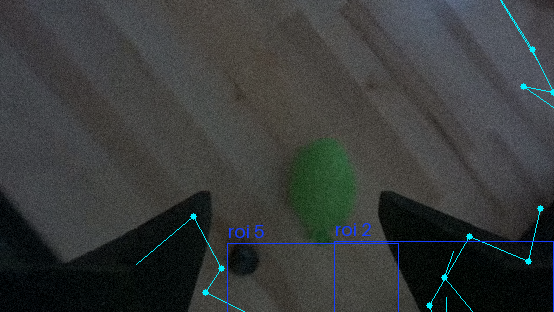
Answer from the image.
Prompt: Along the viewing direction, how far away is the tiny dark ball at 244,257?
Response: approximately 0.219 m

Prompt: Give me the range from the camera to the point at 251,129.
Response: approximately 0.249 m

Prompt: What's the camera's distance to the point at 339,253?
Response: approximately 0.254 m

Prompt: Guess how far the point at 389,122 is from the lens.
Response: approximately 0.268 m

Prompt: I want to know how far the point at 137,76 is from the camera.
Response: approximately 0.231 m

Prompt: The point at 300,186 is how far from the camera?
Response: approximately 0.219 m

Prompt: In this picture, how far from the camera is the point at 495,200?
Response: approximately 0.277 m

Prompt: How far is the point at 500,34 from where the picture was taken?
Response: approximately 0.288 m

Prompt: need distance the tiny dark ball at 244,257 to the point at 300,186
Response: approximately 0.070 m

